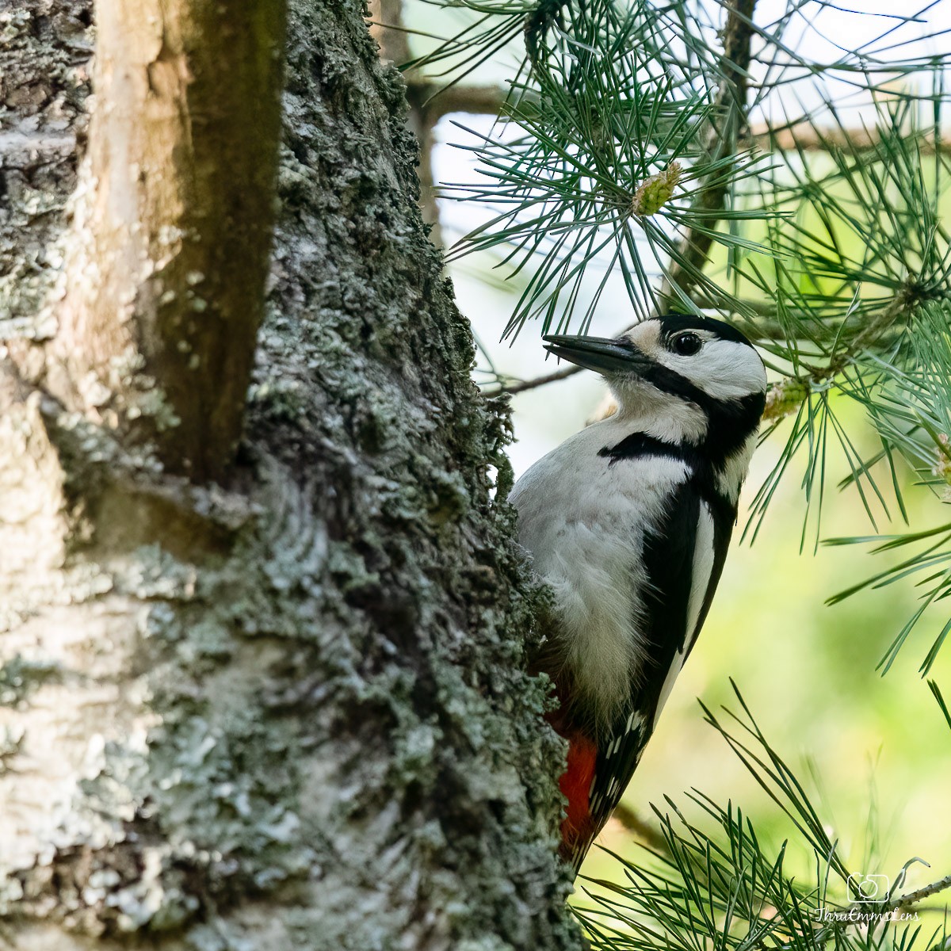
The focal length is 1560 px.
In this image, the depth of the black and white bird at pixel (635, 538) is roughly 39.6 cm.
